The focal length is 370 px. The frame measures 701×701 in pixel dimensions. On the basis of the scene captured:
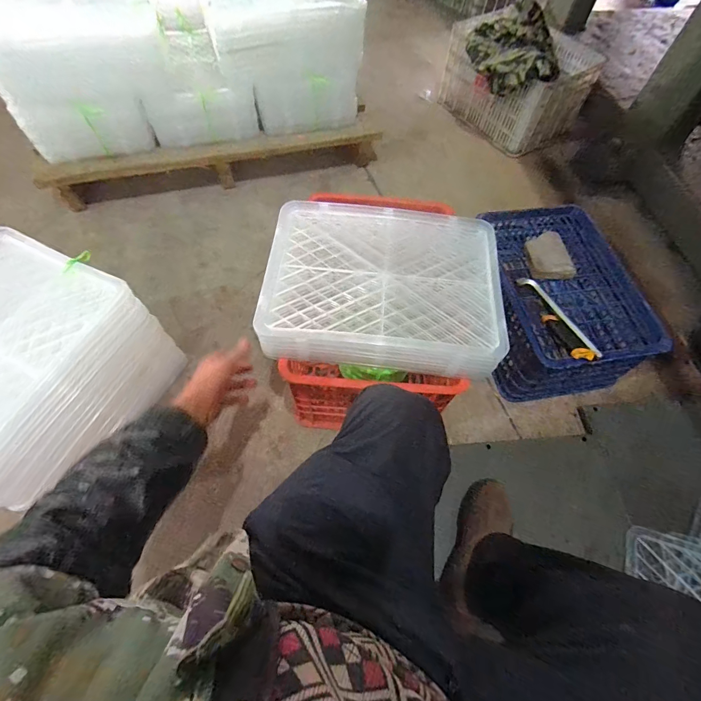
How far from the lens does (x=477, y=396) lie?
36.46 inches

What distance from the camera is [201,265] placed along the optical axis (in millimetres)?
1094

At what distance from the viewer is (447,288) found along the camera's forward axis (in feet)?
2.18

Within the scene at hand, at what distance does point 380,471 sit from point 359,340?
0.24m

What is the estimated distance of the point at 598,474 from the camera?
827 mm

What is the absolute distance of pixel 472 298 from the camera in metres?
0.66

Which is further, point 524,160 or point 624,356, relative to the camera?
point 524,160

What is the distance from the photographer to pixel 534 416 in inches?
36.34

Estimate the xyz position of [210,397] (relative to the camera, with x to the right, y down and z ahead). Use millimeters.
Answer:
(-189, 63, 507)

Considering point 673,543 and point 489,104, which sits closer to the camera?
point 673,543

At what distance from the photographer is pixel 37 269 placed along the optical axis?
0.68 m

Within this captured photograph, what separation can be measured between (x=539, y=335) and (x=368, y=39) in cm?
142.8

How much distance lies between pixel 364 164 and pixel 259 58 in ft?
1.49

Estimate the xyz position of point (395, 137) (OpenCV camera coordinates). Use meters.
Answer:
(0.166, -0.785, 1.380)

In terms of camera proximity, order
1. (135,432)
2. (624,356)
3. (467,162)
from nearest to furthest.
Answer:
(135,432) < (624,356) < (467,162)

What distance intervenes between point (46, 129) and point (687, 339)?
186.7 cm

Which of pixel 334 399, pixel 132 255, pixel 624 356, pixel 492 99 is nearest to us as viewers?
pixel 334 399

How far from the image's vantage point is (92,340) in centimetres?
65.7

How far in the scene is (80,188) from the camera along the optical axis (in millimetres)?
1118

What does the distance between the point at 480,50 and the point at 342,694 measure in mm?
1586

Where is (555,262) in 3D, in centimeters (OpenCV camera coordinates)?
(48.1, -20.7, 88.1)

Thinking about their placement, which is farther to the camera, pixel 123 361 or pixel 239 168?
pixel 239 168

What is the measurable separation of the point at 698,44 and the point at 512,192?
0.56 meters
